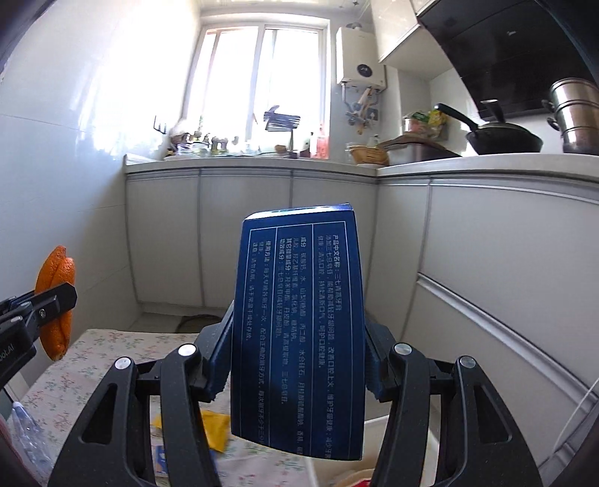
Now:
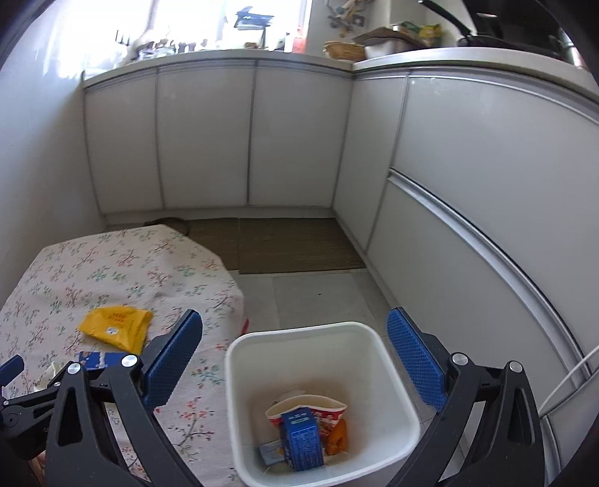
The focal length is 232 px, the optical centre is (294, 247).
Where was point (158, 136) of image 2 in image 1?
[200, 237]
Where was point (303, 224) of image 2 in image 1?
hidden
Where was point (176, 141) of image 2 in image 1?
[218, 245]
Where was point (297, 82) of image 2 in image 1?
[330, 192]
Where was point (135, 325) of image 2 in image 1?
[217, 427]
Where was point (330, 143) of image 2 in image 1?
[361, 248]
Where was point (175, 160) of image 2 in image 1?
[217, 262]
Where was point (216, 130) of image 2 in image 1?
hidden
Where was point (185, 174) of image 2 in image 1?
[226, 276]
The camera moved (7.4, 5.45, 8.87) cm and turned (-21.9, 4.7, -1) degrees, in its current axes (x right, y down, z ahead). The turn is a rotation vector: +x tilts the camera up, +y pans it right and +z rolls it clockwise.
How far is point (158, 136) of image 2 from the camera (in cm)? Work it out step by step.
Same point in image 1: (200, 237)
Lens distortion: too large to triangulate
Depth by eye ~ 74.7 cm
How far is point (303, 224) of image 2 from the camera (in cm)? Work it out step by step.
Same point in image 1: hidden, so can't triangulate
Depth by eye ~ 108.8 cm
